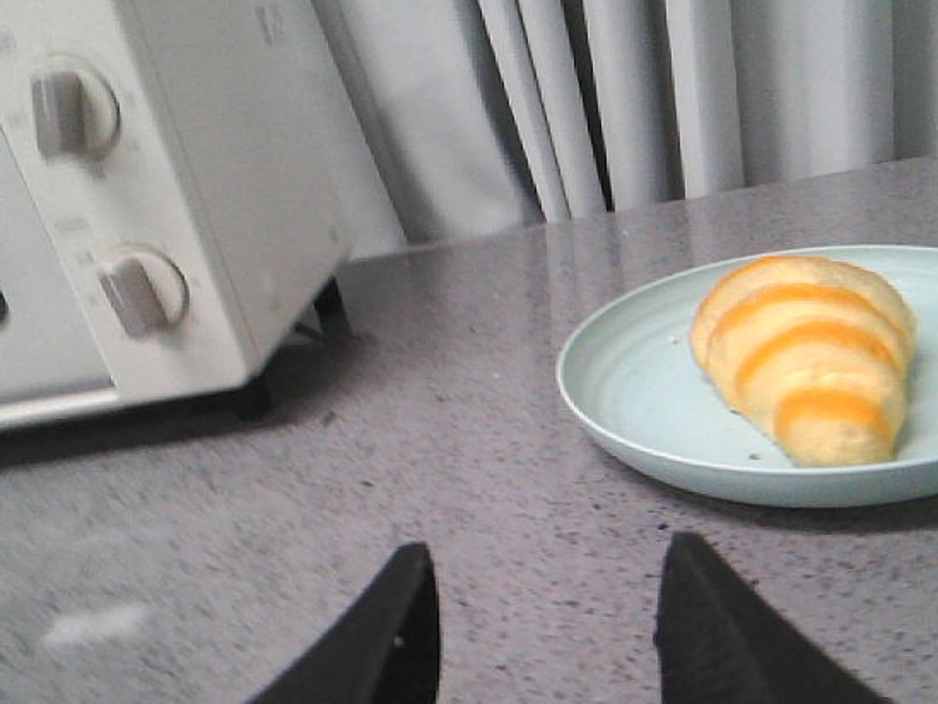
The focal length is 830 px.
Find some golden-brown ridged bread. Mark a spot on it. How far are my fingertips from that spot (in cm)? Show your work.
Where the fingertips would meet: pixel (558, 598), depth: about 11.7 cm
Golden-brown ridged bread: pixel (803, 339), depth: about 28.9 cm
Forward = object depth - fingertip depth = 28.9 - 11.7 = 17.2 cm
Right of the fingertips: about 8.6 cm
Down from the fingertips: about -4.3 cm
Distance = sqrt(forward^2 + right^2 + down^2) = sqrt(17.2^2 + 8.6^2 + (-4.3)^2) = 19.7 cm
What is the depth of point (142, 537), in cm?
33.1
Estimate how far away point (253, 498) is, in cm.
34.3
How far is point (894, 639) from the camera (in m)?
0.214
